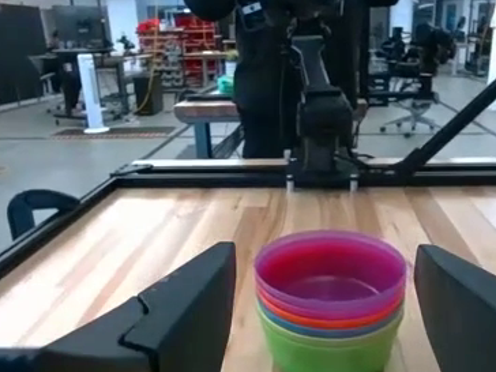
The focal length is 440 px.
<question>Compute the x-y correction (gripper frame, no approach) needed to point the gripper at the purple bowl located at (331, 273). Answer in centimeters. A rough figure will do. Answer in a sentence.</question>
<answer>Move 2 centimetres to the right and 15 centimetres down.</answer>
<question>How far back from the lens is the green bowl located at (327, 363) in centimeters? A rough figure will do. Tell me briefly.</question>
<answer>32 centimetres.</answer>
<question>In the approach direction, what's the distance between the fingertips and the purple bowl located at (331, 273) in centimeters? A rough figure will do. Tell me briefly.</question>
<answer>About 25 centimetres, forward only.</answer>
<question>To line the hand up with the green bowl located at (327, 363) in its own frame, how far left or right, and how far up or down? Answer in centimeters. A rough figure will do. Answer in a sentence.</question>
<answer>To line the gripper up with the green bowl located at (327, 363) in its own frame, it should move 1 centimetre to the right and 17 centimetres down.</answer>
